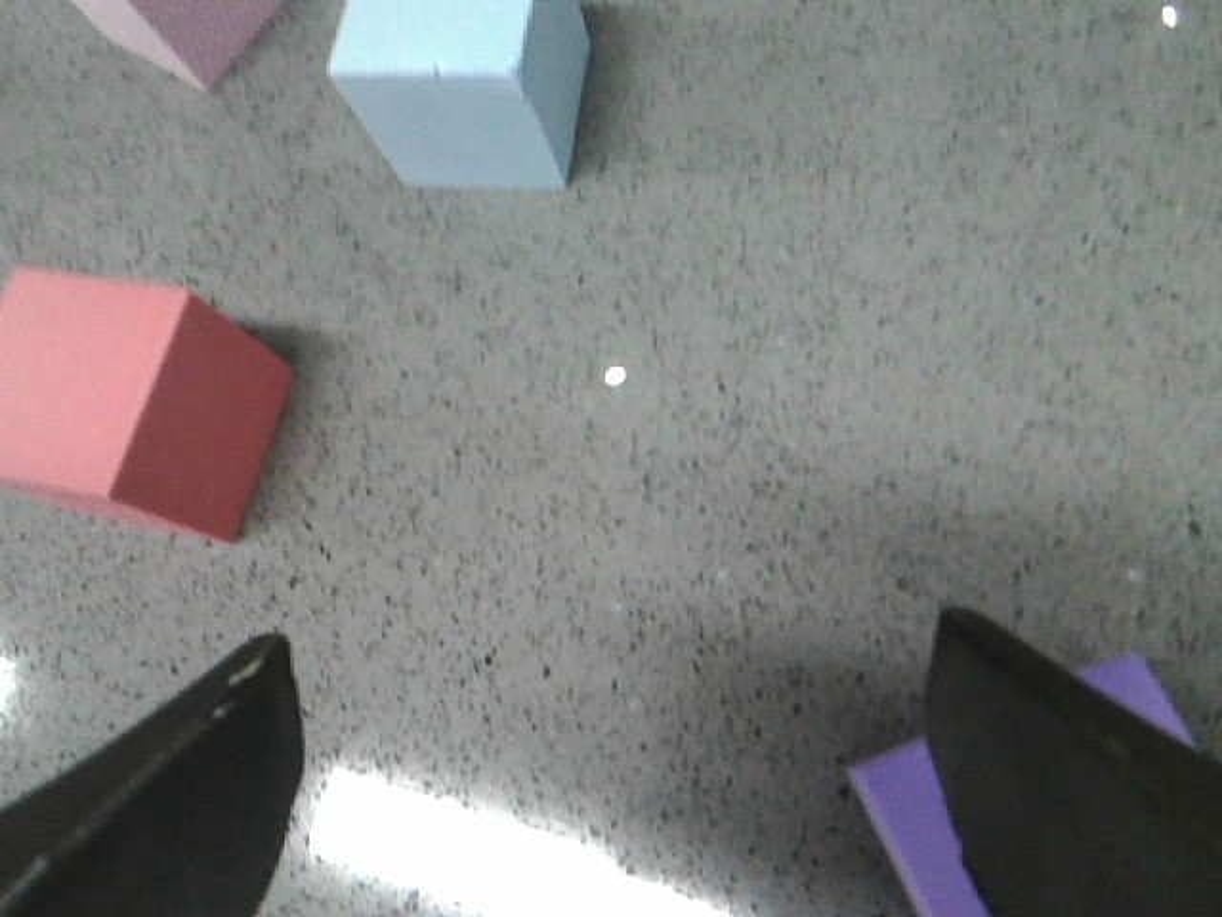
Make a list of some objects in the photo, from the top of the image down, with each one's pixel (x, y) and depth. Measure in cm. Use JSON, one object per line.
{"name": "light blue block", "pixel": [453, 92], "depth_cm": 27.8}
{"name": "pink block", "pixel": [121, 400], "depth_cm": 25.6}
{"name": "purple block", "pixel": [900, 789], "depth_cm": 19.0}

